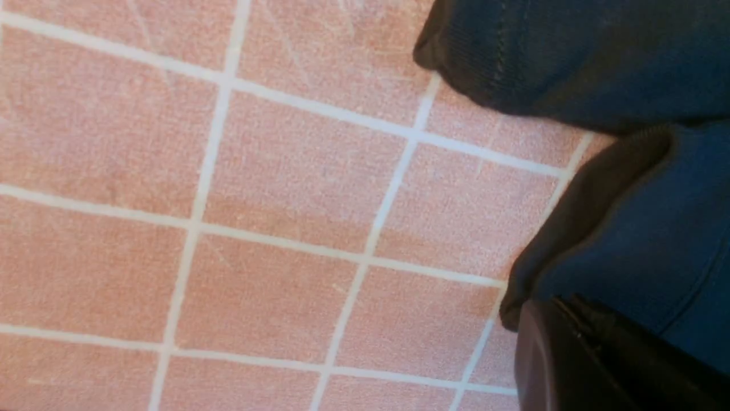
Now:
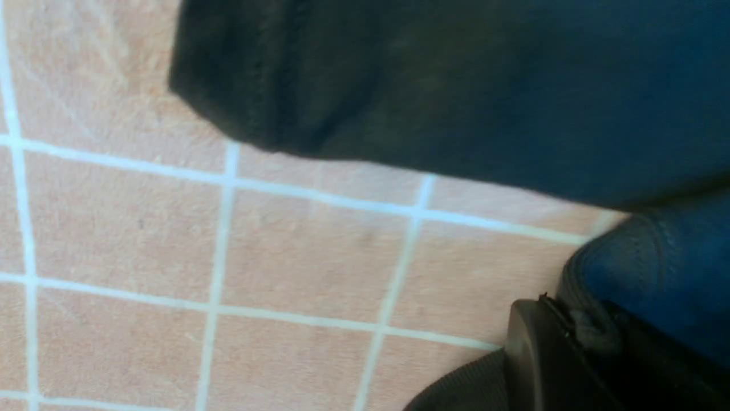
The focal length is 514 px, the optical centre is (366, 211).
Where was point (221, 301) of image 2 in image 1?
[374, 253]
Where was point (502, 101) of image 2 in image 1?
[675, 75]
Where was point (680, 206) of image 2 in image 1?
out of view
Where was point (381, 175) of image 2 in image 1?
[547, 137]
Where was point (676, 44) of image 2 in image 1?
out of view
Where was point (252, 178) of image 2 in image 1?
[437, 133]
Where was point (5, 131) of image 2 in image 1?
[221, 68]
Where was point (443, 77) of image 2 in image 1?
[636, 49]
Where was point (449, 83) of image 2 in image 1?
[639, 54]
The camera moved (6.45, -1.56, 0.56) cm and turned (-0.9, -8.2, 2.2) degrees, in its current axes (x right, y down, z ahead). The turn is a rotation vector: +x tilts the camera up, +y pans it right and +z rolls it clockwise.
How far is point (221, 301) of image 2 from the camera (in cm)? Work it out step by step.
In image 1: (374, 253)
Lens distortion: small
Without the rotation = (374, 253) rotated by (0.9, 8.2, -2.2) degrees = (450, 244)
Shift in x = 450 − 221 = 229 px
Pixels from centre = 450 − 366 = 84 px
Depth = (focal length × move right − pixels from centre × move ahead) / shift = (514 × 6.45 − 84 × 0.56) / 229 = (3315.3 − 47.04) / 229 = 3268.26 / 229 = 14.3 cm
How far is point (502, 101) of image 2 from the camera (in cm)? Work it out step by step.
In image 1: (675, 75)
Lens distortion: small
Without the rotation = (675, 75) rotated by (0.9, 8.2, -2.2) degrees = (781, 37)
Shift in x = 781 − 502 = 279 px
Pixels from centre = 781 − 366 = 415 px
Depth = (focal length × move right − pixels from centre × move ahead) / shift = (514 × 6.45 − 415 × 0.56) / 279 = (3315.3 − 232.4) / 279 = 3082.9 / 279 = 11.0 cm
